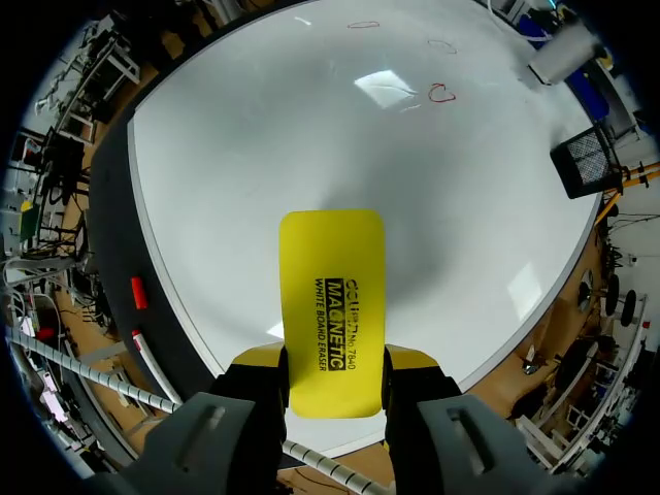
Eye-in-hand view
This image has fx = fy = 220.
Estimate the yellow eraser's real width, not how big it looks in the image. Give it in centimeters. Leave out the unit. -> 4.3
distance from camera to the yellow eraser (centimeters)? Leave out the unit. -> 8.9
